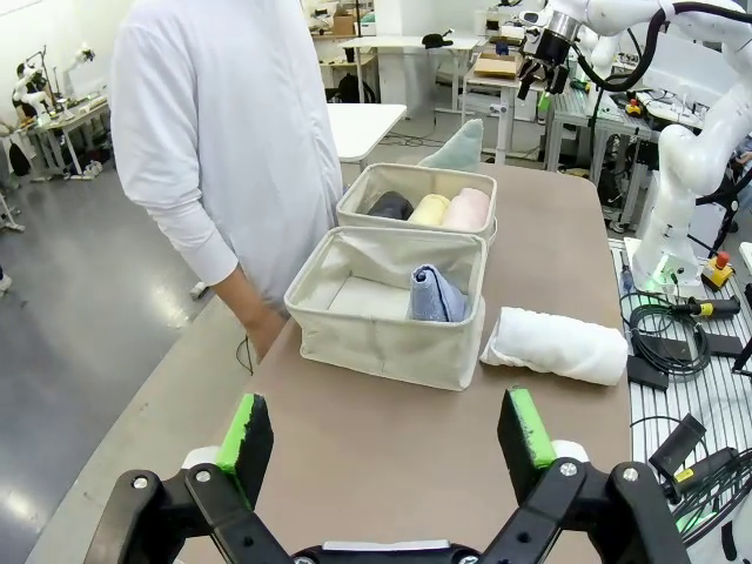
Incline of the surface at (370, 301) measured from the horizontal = 1 deg
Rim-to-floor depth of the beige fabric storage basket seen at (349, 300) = 12 centimeters
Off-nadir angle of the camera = 49 deg
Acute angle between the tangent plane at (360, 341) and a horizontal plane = 87 deg
